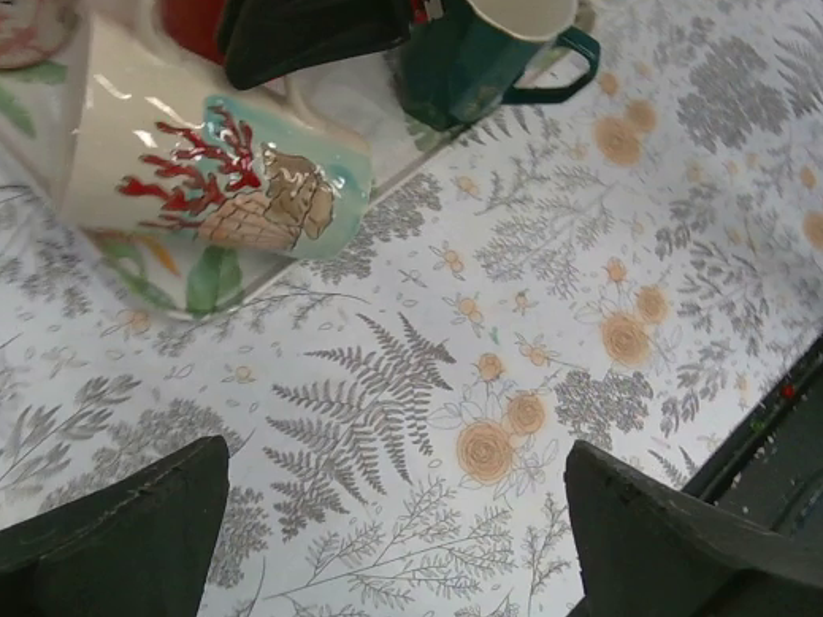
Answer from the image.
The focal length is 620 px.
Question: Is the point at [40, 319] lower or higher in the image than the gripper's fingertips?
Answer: higher

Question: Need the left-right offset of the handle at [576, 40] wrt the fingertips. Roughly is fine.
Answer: right 105 mm

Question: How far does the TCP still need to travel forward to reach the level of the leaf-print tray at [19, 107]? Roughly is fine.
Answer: about 263 mm

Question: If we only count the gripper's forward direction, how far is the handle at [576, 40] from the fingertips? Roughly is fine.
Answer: about 310 mm

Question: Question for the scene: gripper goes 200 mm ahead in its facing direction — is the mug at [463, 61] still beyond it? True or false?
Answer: true

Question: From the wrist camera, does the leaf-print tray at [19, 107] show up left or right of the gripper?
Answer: left

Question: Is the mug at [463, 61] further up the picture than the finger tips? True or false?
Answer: true

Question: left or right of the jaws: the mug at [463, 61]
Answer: right

